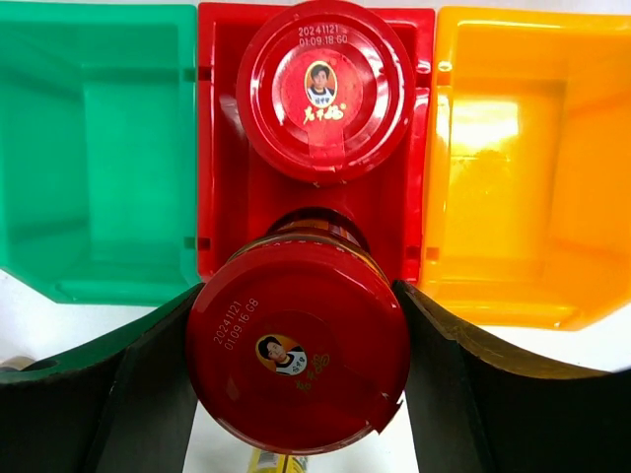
In camera coordinates, the green bin near 99,148 has a depth of 11.2 inches.
From the look of it, the yellow bin near 523,168 is 10.6 inches from the camera.
Taking the red bin near 221,148 as the reference, point 130,135 is farther away by 2.9 inches.
Of point 405,238 and the red cap near 298,360, nearest the camera position is the red cap near 298,360.
Point 145,411 appears at a camera distance of 3.4 inches.
Going straight from point 130,135 to point 59,103 covers 1.8 inches.
